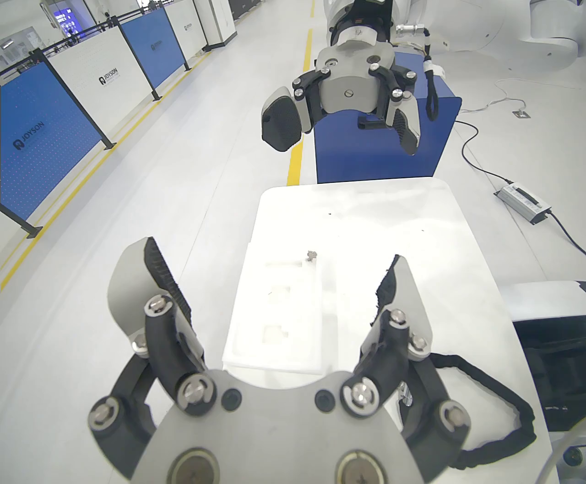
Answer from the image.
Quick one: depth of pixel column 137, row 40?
3048 mm
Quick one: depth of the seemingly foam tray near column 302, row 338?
442 mm
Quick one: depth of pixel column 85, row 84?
2408 mm
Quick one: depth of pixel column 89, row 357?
1156 mm
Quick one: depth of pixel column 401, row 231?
593 mm
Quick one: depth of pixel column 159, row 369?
67 mm
